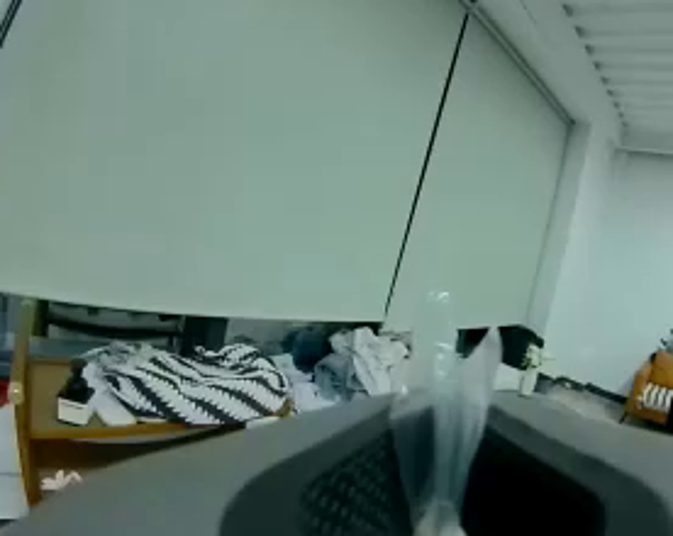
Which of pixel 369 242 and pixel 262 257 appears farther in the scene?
pixel 369 242

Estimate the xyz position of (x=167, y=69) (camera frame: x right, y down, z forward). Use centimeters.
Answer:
(-56.2, -59.8, 106.6)

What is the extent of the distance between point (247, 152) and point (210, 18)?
0.472 meters

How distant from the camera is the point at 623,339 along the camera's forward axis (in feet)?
9.643

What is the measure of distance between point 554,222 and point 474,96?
5.120 feet

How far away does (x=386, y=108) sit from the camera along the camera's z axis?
156.6cm

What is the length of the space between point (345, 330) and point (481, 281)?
41.68 inches

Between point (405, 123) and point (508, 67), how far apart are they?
1.030 m

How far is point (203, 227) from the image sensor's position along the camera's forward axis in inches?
50.85

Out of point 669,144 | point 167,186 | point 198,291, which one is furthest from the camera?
point 669,144

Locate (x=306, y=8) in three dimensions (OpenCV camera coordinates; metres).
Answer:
(-0.162, -0.969, 1.222)

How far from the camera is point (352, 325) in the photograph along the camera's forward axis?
1.930m

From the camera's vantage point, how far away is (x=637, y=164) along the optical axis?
2.887m

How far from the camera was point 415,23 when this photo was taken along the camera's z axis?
150.6 centimetres

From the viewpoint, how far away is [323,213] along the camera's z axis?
1.546 m

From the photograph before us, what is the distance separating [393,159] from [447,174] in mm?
419

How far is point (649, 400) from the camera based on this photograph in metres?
2.376

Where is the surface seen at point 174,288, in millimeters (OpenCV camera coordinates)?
(-557, 78, 1291)

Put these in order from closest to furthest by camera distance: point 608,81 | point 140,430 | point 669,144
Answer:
point 140,430 → point 608,81 → point 669,144

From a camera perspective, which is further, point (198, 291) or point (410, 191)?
point (410, 191)

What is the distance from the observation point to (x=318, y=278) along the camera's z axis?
1620 millimetres

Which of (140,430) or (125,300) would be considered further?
(125,300)

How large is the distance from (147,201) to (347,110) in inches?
32.88
